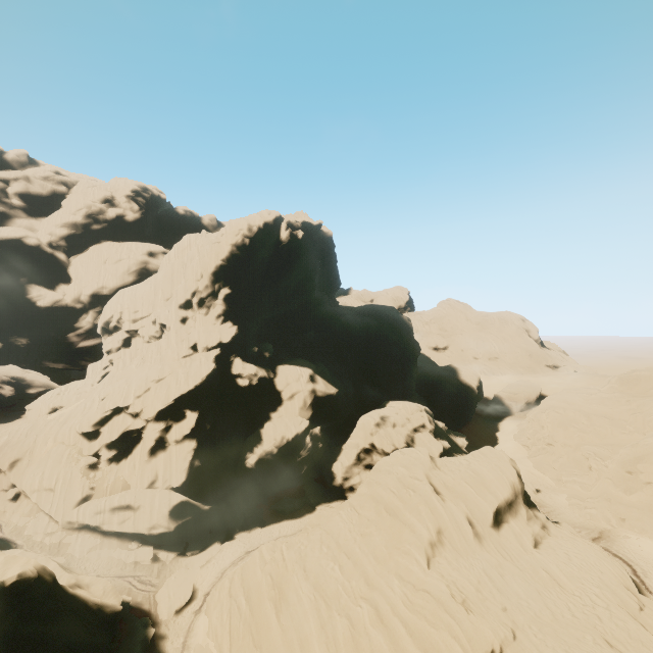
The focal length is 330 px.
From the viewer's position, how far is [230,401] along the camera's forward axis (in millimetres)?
44469

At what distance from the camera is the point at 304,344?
57312 mm

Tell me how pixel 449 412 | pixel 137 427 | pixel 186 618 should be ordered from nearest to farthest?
pixel 186 618 < pixel 137 427 < pixel 449 412

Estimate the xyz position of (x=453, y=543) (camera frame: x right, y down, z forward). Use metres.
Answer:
(8.74, 14.92, 22.47)

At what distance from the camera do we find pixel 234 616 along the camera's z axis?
23.8 meters

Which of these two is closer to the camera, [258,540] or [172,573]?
[172,573]

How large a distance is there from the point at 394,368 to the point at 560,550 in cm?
3923

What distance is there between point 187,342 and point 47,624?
3266 cm

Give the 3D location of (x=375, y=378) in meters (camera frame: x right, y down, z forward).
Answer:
(9.32, 9.71, 61.50)

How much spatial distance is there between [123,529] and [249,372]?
2167 centimetres

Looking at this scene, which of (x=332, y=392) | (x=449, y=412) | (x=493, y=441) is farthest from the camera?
(x=449, y=412)

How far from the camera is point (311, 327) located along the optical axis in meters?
62.4

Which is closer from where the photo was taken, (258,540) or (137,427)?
(258,540)

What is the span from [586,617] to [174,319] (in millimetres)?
54483

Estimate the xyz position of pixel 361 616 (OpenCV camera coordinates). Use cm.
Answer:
(204, 1684, 1894)

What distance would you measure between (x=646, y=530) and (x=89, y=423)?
6464 centimetres

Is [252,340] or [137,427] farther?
[252,340]

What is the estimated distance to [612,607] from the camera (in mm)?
19312

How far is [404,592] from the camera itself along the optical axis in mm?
19219

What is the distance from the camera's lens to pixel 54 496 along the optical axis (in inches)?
1476

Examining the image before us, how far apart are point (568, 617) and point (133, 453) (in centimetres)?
4354

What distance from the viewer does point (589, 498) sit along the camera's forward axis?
3978cm

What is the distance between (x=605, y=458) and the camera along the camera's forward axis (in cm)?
4125
